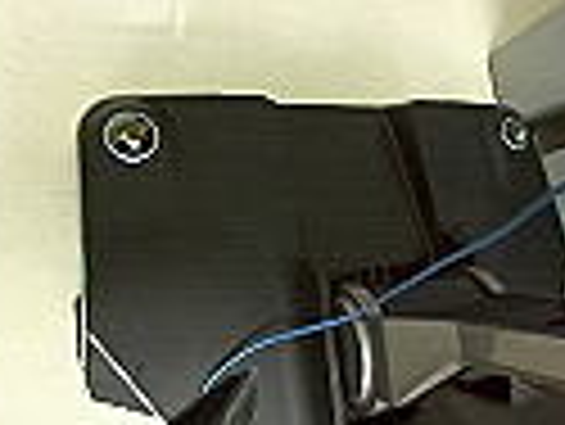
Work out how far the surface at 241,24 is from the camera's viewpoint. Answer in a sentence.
The surface at 241,24 appears at a camera distance of 82.5 centimetres.
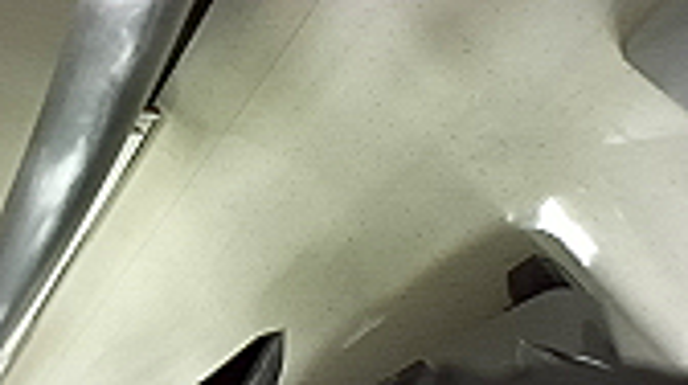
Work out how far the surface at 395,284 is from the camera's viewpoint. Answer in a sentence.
The surface at 395,284 appears at a camera distance of 70.6 centimetres.
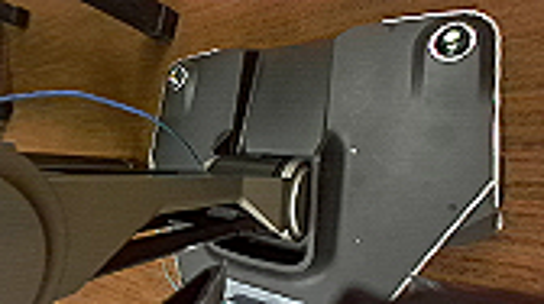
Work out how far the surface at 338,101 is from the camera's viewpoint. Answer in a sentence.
The surface at 338,101 appears at a camera distance of 48.2 centimetres.
